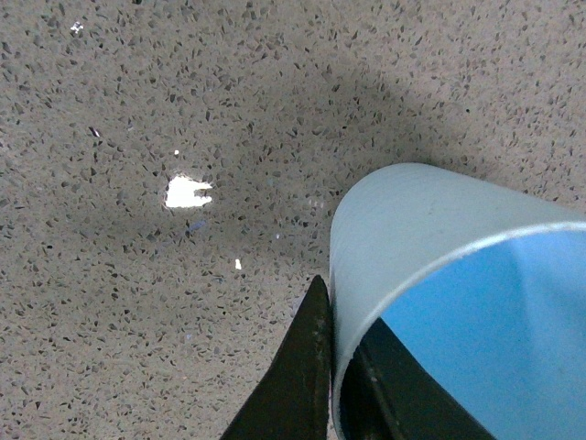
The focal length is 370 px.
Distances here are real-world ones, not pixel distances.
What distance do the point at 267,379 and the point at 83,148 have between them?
11.0 centimetres

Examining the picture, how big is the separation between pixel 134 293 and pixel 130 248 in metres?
0.019

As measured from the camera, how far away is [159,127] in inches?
5.18

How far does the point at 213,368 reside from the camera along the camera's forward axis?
0.161m

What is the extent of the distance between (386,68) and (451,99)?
30 mm

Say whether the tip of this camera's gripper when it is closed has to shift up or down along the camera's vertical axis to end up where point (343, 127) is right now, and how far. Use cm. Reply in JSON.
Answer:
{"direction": "up", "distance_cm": 5.6}

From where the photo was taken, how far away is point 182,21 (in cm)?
12.4

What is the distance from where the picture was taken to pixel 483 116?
0.148 metres

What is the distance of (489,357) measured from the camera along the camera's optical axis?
12.3 centimetres

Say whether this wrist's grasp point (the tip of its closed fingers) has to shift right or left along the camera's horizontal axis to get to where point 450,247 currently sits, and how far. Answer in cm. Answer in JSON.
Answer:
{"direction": "right", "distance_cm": 1.8}

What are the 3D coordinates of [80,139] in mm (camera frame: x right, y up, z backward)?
(-75, 30, -129)

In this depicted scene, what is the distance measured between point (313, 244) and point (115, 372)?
10.1 centimetres

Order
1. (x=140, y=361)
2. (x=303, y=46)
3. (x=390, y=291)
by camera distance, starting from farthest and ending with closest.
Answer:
(x=140, y=361) → (x=303, y=46) → (x=390, y=291)

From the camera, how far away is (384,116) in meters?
0.142

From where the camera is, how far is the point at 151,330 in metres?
0.152

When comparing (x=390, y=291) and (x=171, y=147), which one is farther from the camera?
(x=171, y=147)

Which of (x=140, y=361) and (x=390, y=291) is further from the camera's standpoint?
(x=140, y=361)

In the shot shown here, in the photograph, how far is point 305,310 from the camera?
0.084 meters

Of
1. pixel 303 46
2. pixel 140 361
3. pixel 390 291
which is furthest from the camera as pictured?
pixel 140 361

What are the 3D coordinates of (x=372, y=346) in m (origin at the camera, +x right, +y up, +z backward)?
(0.016, -0.024, -0.072)

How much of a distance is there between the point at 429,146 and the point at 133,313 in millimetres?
139

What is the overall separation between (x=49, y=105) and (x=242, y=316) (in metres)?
0.106

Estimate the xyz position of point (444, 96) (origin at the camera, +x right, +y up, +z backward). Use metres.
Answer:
(0.060, 0.051, -0.143)

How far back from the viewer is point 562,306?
11.1 centimetres

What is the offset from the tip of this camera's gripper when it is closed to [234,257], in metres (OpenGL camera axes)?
(-0.034, 0.006, -0.047)

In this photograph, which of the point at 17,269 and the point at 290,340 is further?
the point at 17,269

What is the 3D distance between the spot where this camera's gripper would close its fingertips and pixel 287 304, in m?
0.059
